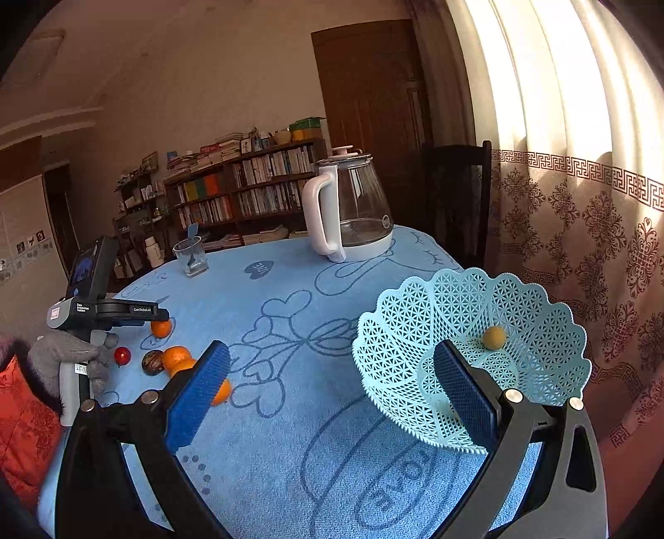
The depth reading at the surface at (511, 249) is 0.88 metres.
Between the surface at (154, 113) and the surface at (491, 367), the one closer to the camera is the surface at (491, 367).
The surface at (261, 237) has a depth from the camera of 2.12 metres.
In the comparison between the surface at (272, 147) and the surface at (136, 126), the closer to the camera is the surface at (272, 147).
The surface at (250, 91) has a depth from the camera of 1.71 metres.
